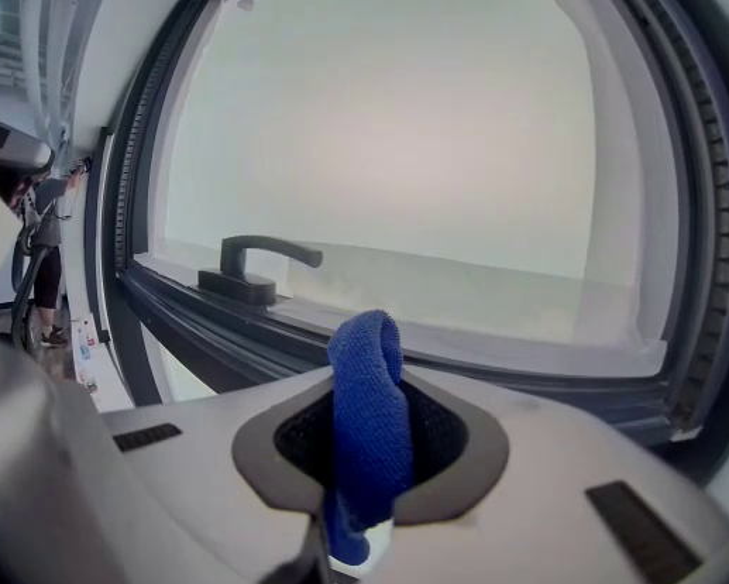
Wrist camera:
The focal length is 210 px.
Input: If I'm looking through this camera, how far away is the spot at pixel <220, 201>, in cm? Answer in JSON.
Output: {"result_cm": 24.1}
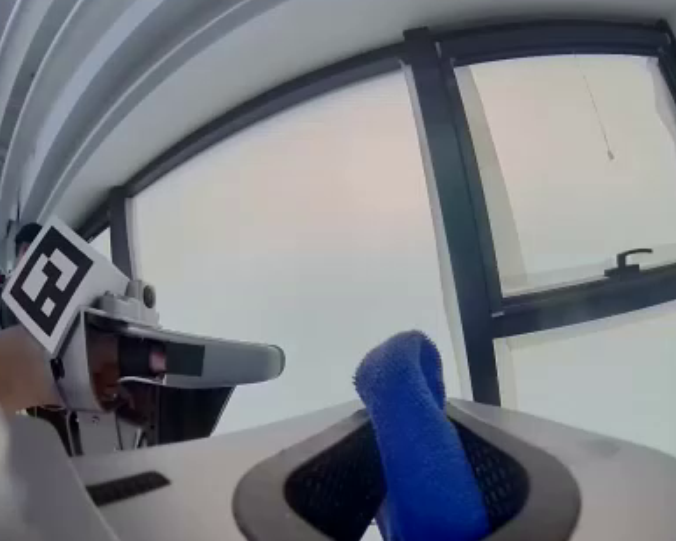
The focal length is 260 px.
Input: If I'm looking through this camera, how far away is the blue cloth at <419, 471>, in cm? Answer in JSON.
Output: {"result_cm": 6.2}
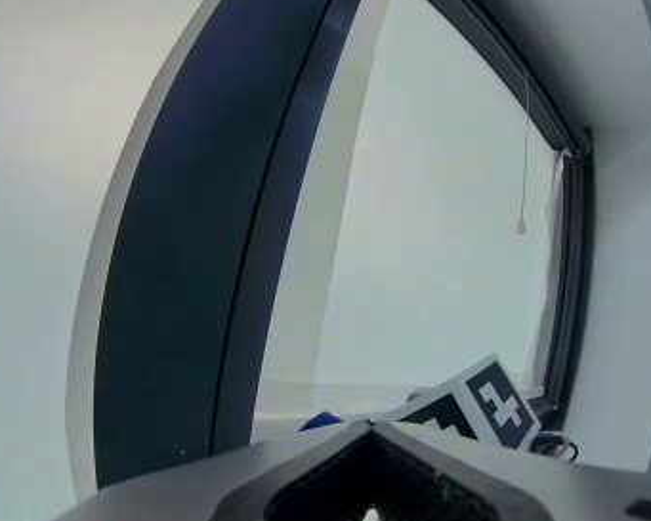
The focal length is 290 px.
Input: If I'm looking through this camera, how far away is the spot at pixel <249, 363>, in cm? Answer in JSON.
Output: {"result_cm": 21.0}
